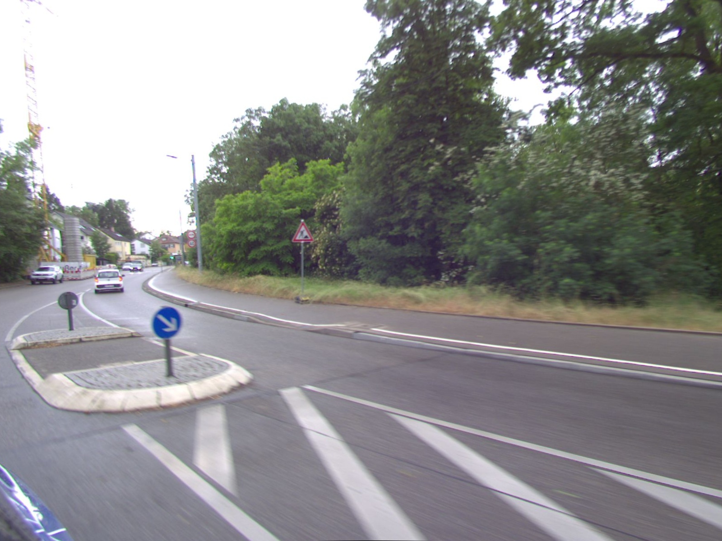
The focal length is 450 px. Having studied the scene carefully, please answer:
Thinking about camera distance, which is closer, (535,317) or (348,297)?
(535,317)

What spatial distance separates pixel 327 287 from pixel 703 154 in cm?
1698

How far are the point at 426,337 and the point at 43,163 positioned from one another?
188ft

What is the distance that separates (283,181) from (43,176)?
123 ft

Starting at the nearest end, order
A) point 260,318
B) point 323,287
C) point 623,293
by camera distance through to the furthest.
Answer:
1. point 623,293
2. point 260,318
3. point 323,287

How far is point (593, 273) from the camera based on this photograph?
39.5 feet

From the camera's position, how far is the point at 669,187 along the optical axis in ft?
61.4

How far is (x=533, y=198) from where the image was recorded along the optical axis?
13.8m

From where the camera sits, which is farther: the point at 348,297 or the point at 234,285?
the point at 234,285

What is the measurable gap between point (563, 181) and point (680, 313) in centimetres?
554

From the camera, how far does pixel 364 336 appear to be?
10118mm

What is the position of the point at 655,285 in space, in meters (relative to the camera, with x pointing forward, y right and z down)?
(11.37, 7.60, 0.38)

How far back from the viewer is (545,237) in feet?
47.5

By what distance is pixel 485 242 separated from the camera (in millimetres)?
13972

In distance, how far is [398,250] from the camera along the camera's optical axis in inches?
756

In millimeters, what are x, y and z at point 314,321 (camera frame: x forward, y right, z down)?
(13055, -1340, 1431)

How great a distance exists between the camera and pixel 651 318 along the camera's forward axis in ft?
30.9

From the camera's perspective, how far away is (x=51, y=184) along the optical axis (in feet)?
171

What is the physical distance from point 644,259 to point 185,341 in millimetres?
12325

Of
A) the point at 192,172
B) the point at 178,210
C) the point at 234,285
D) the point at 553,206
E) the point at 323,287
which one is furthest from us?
the point at 178,210

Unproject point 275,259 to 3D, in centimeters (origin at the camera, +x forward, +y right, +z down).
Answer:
(2630, -495, -63)

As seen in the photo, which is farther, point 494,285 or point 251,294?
point 251,294

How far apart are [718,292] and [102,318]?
72.9 ft
